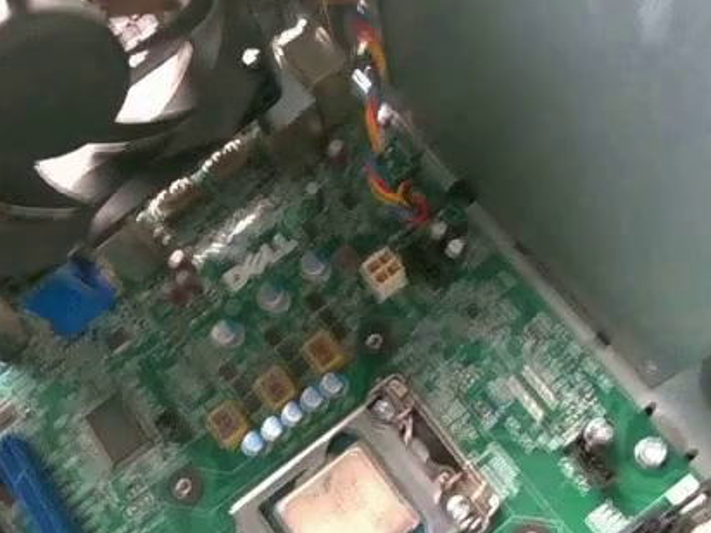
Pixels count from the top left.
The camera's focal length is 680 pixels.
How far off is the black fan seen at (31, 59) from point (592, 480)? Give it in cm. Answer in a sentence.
A straight line from point (592, 480) to the black fan seen at (31, 59) would be 17.5 centimetres long.

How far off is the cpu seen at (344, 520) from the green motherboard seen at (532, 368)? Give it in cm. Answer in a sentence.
A straight line from the green motherboard seen at (532, 368) to the cpu seen at (344, 520) would be 7.3 centimetres long.

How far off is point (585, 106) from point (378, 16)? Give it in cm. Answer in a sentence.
A straight line from point (378, 16) to point (585, 106) would be 8.9 centimetres long.

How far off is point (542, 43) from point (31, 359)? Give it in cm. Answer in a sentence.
A straight line from point (31, 359) to point (542, 43) would be 18.9 centimetres long.

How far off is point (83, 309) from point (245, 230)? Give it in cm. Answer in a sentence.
A straight line from point (245, 230) to point (83, 309) would be 6.0 centimetres long.

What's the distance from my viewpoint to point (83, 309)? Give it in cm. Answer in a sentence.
Seen from the camera, point (83, 309) lies at a depth of 22.6 centimetres.

